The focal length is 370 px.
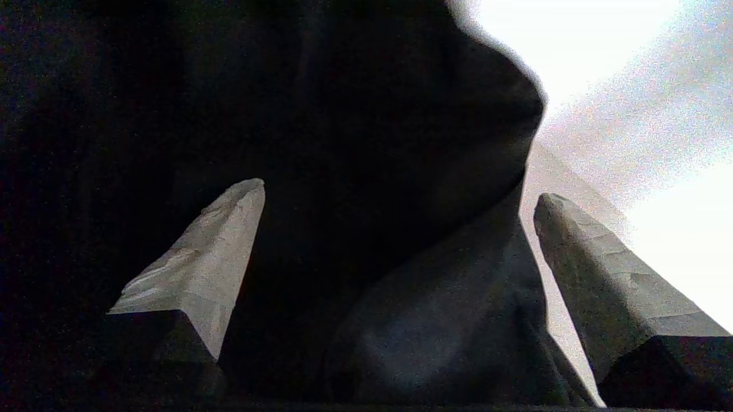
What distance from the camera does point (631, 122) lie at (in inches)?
14.22

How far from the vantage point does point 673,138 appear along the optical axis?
0.360 m

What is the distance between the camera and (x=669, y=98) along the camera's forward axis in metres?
0.333

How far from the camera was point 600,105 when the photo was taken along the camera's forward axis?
1.177 ft

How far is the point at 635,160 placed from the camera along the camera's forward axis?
0.390 m

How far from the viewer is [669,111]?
0.340 metres

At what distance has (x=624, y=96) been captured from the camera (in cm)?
34.5

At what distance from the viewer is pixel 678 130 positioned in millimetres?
352
